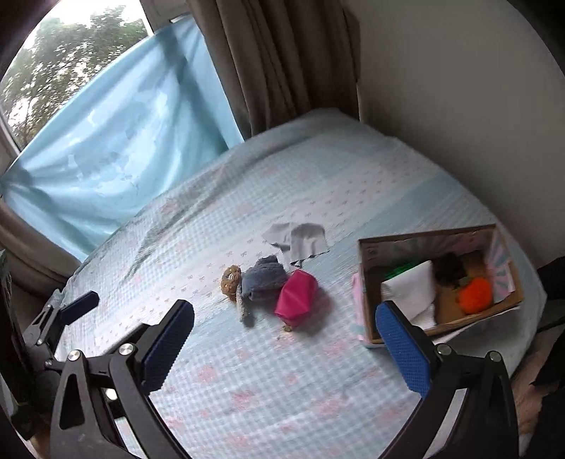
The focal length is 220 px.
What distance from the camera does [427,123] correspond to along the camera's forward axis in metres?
0.560

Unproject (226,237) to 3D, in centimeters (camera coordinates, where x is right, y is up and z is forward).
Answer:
(-15.0, 1.0, 56.3)

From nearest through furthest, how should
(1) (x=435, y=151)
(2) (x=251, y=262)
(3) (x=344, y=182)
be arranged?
1. (2) (x=251, y=262)
2. (3) (x=344, y=182)
3. (1) (x=435, y=151)

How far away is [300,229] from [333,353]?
27.7cm

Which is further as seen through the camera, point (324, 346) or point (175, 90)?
point (175, 90)

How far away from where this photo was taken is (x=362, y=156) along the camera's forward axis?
0.582 metres

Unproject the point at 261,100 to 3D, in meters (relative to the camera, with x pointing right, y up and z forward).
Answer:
(-0.080, 0.536, 0.695)

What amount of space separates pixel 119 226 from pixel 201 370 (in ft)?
3.098

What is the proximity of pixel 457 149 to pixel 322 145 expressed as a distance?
1.591ft

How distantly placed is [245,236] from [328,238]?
21.1cm

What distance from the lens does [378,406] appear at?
266 millimetres

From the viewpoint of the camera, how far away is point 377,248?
0.353 metres

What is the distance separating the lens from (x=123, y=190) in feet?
2.690

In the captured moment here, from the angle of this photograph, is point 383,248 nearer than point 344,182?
Yes

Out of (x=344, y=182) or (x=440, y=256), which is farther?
(x=344, y=182)

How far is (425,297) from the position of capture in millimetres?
298

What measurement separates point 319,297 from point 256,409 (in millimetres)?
264

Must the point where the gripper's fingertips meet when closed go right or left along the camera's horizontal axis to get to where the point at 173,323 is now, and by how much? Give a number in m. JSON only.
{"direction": "left", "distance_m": 0.053}

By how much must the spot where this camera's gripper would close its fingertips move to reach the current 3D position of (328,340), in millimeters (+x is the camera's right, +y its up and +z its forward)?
(85, -149, 238)

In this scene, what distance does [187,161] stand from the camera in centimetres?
92.0

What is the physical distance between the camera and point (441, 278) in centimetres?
34.1

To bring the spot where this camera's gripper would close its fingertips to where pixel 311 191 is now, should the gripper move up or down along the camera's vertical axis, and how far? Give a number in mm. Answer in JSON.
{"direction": "up", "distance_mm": 168}

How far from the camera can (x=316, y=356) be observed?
0.355 m

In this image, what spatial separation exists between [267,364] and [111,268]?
709 millimetres

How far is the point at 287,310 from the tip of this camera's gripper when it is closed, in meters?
0.256

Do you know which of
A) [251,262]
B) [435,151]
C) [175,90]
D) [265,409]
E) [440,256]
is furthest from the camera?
[175,90]

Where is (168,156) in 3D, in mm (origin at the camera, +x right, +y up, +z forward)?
(-532, 397, 853)
